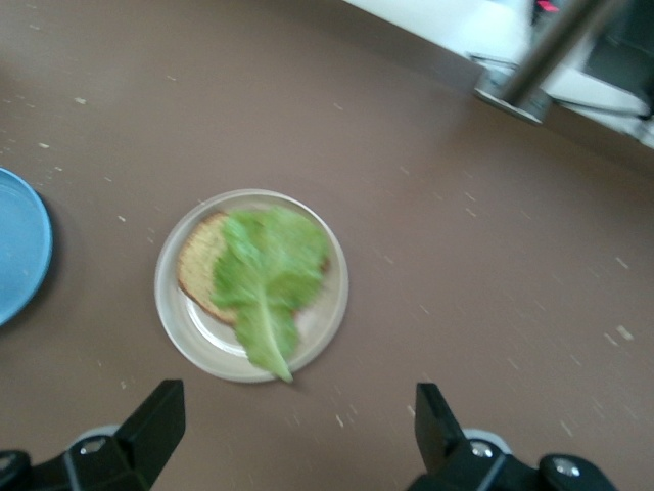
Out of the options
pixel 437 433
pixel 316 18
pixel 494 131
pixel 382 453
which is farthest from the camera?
pixel 316 18

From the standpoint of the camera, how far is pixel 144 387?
0.413 m

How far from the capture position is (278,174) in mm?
463

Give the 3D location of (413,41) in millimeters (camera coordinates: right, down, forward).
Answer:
(107, -262, 501)

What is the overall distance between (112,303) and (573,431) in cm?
50.7

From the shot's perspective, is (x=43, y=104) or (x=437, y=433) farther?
(x=43, y=104)

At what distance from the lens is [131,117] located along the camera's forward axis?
0.478 m

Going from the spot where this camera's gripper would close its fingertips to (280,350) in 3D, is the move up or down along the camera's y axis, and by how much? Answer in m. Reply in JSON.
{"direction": "down", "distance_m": 0.045}

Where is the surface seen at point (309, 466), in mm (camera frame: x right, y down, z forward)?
(-21, 222, 397)

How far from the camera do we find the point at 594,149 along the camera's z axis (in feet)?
1.543

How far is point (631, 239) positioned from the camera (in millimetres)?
448

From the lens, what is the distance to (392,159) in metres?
0.468

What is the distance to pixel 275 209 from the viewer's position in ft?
1.414

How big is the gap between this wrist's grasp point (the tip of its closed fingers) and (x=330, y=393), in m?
0.266

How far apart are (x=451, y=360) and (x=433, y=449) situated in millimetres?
320

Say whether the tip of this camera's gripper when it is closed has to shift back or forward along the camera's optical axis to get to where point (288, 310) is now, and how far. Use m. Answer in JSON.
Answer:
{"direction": "forward", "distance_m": 0.247}

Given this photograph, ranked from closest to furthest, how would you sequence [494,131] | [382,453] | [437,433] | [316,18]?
1. [437,433]
2. [382,453]
3. [494,131]
4. [316,18]

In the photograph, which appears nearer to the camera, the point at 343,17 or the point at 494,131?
the point at 494,131

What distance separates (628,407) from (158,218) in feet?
1.798

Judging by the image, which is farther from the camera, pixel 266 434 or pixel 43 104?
pixel 43 104

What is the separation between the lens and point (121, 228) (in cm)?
44.8

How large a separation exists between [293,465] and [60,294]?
0.312 meters

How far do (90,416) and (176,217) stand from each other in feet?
0.744

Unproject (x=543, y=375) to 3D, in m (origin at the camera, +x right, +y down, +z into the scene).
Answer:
(0.226, 0.136, 0.416)

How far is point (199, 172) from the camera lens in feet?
1.519

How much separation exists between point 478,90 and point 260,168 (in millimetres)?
282

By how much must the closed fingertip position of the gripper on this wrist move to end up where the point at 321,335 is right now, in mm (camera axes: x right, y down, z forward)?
(2, 31, 245)
